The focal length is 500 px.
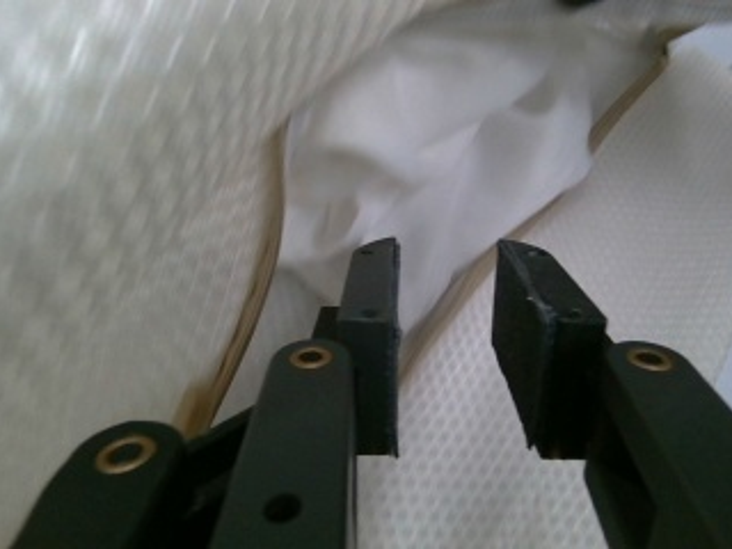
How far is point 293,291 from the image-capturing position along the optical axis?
6.12 inches

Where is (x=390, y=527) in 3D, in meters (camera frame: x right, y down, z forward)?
(0.006, 0.065, 0.127)

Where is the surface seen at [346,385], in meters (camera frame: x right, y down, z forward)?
(-0.002, 0.015, 0.065)

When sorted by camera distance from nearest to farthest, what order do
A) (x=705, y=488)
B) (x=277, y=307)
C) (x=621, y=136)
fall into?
(x=705, y=488) → (x=277, y=307) → (x=621, y=136)

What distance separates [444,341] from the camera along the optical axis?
0.151m

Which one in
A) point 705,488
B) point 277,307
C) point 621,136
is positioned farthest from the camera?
point 621,136

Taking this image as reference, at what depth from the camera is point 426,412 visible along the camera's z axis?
142 mm

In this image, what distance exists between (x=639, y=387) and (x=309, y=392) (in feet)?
0.138

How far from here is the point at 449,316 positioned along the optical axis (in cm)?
15.6

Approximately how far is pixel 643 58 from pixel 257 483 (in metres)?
0.248

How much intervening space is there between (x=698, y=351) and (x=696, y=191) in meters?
0.074

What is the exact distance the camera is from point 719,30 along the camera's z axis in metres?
0.258

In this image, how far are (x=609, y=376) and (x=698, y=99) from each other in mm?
214

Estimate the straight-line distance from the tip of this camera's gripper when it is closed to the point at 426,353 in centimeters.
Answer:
4.2

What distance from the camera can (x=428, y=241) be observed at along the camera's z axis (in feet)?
0.544

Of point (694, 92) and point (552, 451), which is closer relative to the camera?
point (552, 451)

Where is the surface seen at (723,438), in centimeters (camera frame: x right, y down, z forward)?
(3.9, 1.8, 5.1)

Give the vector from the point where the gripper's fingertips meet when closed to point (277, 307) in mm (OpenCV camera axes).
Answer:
(-44, 4, 42)

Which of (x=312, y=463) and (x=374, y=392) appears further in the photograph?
(x=374, y=392)

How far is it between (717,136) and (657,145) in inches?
1.40

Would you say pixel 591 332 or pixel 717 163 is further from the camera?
pixel 717 163

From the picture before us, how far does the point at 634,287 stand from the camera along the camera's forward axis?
6.71 inches

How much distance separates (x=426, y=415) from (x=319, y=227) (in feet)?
0.212

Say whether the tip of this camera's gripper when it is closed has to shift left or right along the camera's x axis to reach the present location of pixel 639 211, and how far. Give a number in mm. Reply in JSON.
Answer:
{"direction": "right", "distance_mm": 89}

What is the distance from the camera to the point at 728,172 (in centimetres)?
20.7

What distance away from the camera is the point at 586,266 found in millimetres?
172

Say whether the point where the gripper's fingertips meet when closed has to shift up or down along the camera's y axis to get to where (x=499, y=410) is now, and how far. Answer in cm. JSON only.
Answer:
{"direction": "down", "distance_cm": 3.4}
